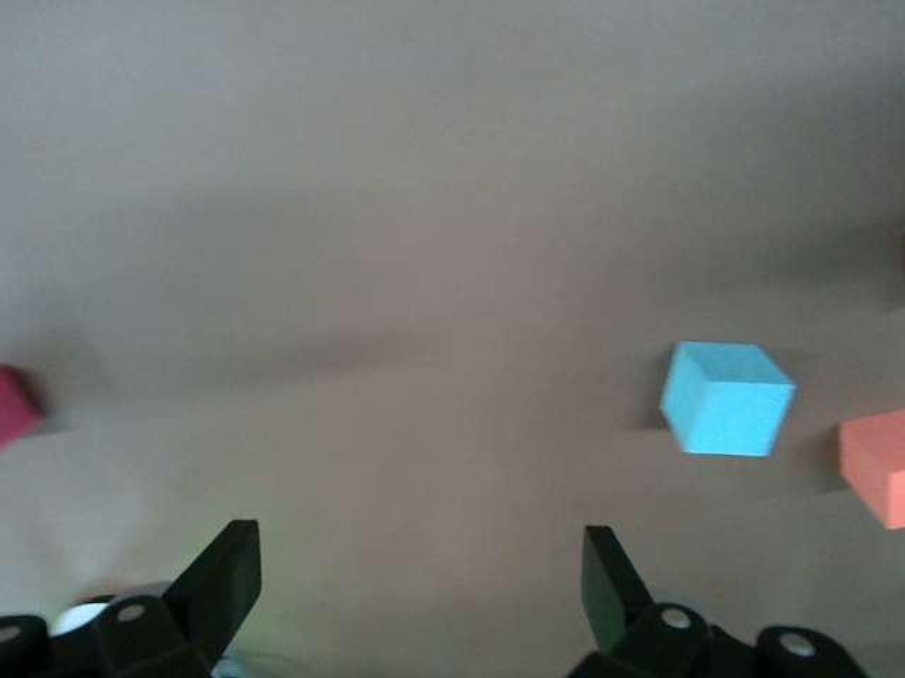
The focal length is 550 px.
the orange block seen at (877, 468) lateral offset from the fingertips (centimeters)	right by 32.2
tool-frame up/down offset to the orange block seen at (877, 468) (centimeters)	down by 5.0
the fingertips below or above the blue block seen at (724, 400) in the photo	below
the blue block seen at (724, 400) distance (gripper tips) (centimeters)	27.8
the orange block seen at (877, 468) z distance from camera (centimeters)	40.4
